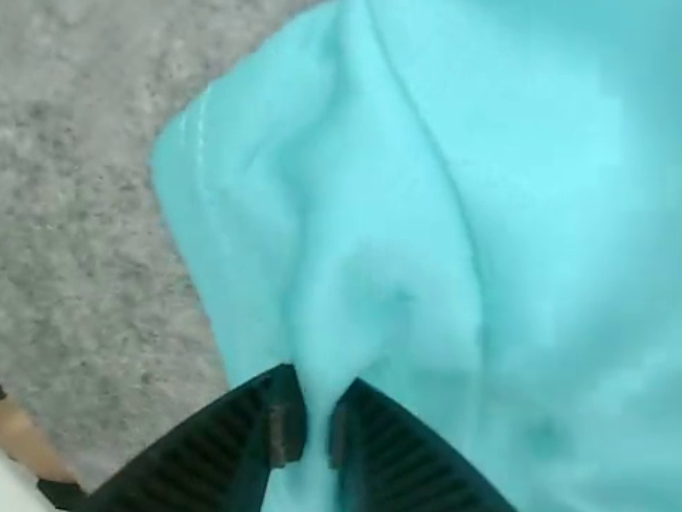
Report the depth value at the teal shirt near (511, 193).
The estimated depth of the teal shirt near (511, 193) from the camera is 11.0 cm.
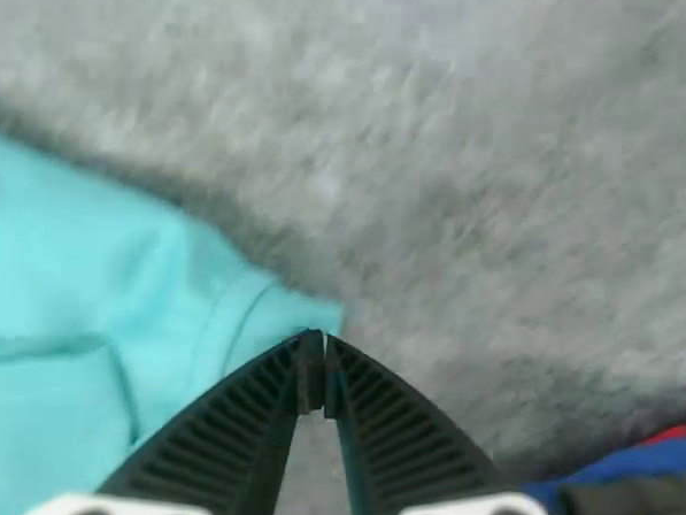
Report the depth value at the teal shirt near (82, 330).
The estimated depth of the teal shirt near (82, 330) from the camera is 13.9 cm.
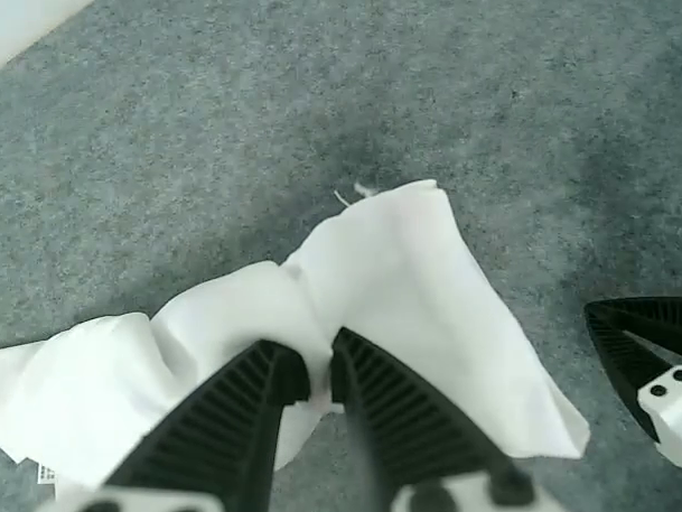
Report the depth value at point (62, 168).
The estimated depth of point (62, 168) from the camera is 33.4 cm.
